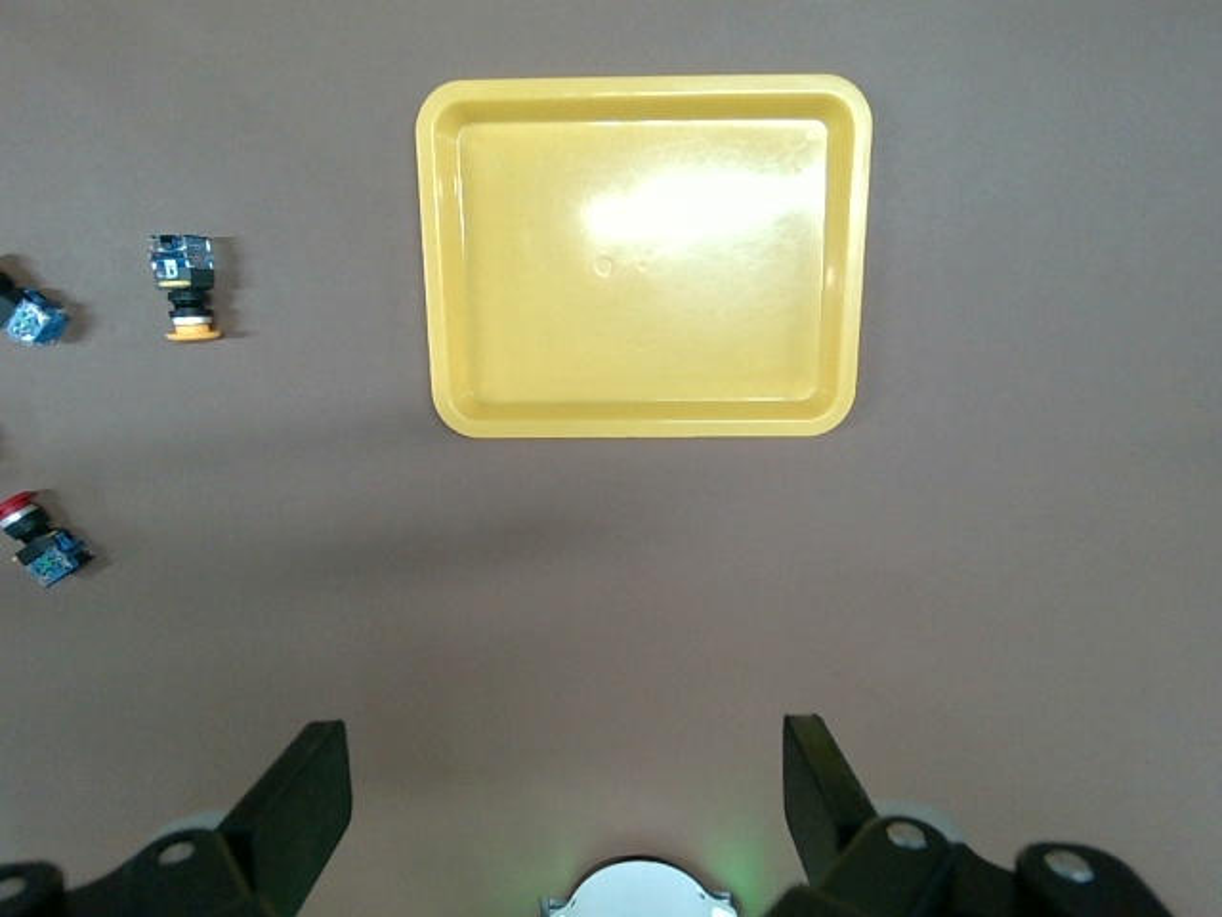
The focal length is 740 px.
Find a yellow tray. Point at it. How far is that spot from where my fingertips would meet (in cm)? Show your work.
Where the fingertips would meet: at (566, 730), depth ≈ 16.4 cm
Yellow tray: at (646, 239), depth ≈ 57.5 cm
Ahead = object depth − fingertip depth = 57.5 − 16.4 = 41.1 cm
Right of the fingertips ≈ 3.5 cm
Down from the fingertips ≈ -23.2 cm
Distance = √(ahead² + right² + down²) = √(41.1² + 3.5² + (-23.2)²) = 47.3 cm
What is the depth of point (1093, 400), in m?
0.59
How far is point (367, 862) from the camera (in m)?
0.72
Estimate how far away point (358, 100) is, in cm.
55.9
